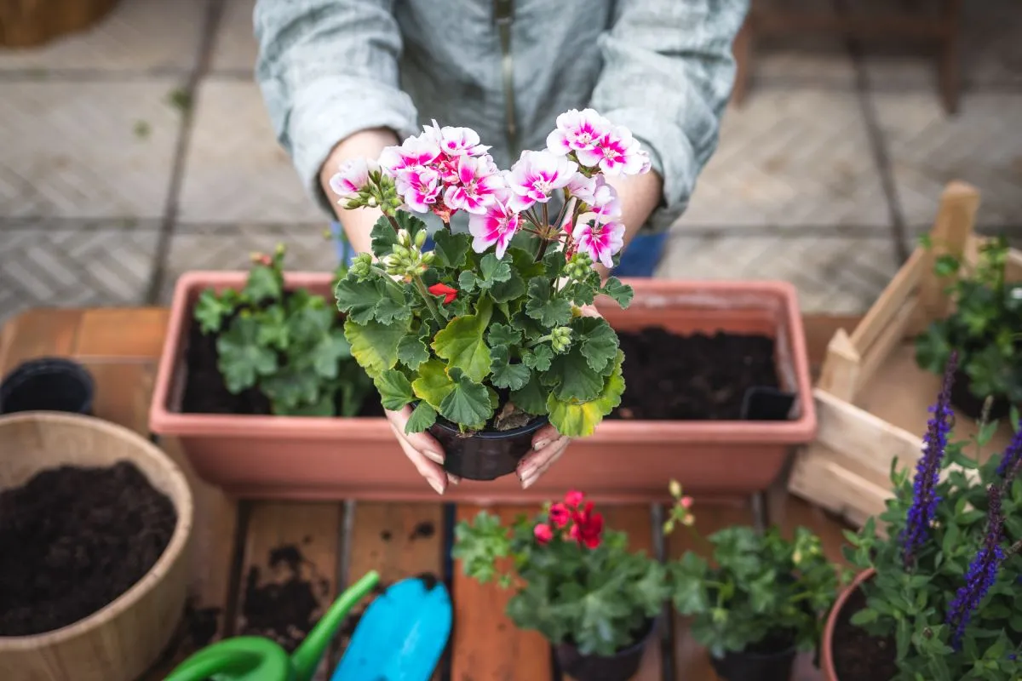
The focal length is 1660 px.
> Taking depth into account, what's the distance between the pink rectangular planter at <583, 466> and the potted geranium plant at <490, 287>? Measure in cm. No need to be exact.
Roughly 46 cm.
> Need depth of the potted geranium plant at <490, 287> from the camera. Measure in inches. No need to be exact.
The potted geranium plant at <490, 287> sits about 52 in away.
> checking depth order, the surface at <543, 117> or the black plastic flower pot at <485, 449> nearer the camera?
The black plastic flower pot at <485, 449> is the nearer one.
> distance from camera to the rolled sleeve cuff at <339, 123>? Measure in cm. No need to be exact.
Looks like 157 cm.
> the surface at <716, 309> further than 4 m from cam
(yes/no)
no
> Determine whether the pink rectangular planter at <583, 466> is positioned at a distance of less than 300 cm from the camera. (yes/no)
yes
